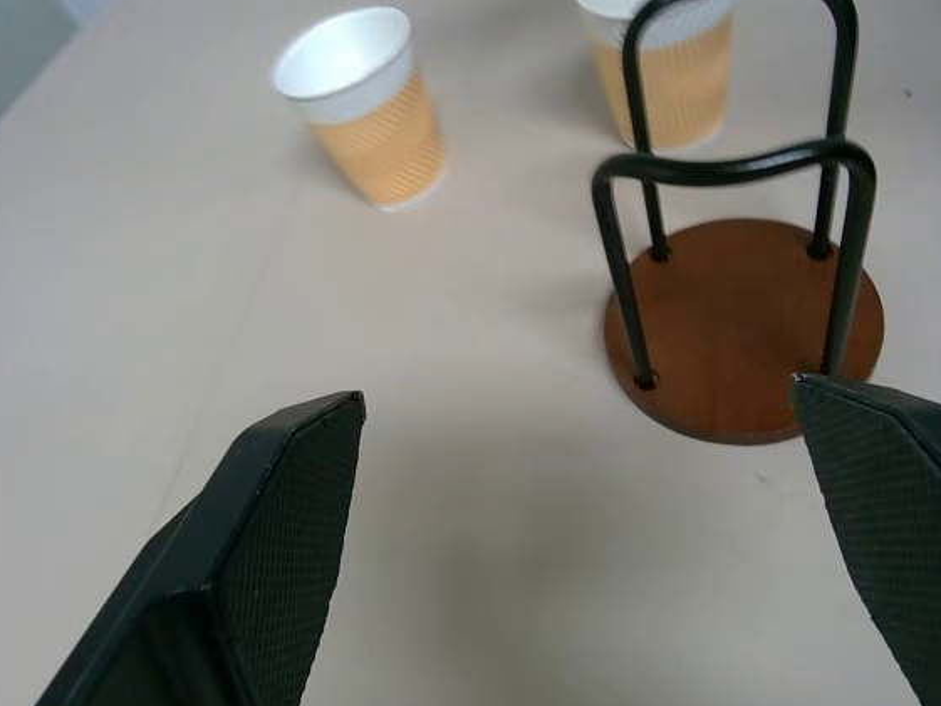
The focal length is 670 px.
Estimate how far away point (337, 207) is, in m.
0.379
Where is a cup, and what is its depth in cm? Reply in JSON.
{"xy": [381, 121], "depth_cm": 33.4}
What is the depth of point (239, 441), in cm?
7.9
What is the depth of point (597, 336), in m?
0.276
